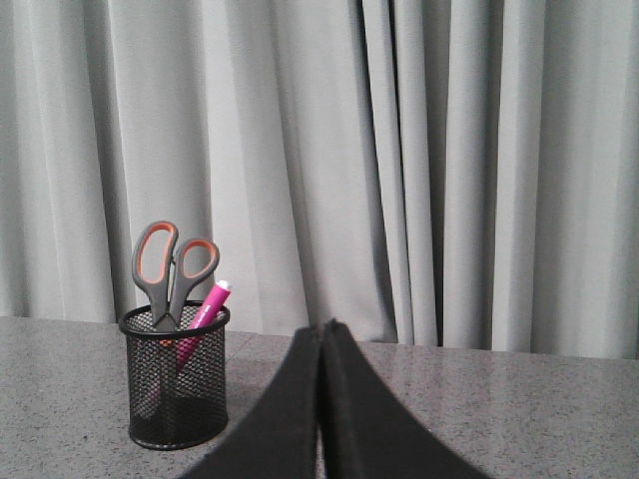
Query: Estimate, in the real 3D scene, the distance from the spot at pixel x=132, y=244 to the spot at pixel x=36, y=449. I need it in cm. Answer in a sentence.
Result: My estimate is 33 cm.
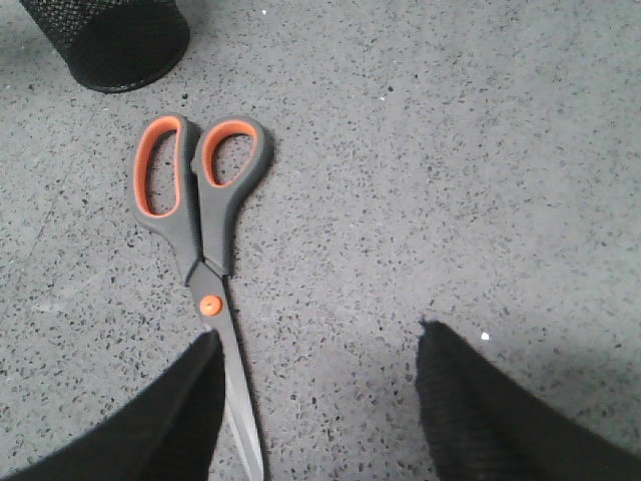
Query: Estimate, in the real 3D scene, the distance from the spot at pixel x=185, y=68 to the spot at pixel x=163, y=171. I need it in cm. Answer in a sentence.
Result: My estimate is 8 cm.
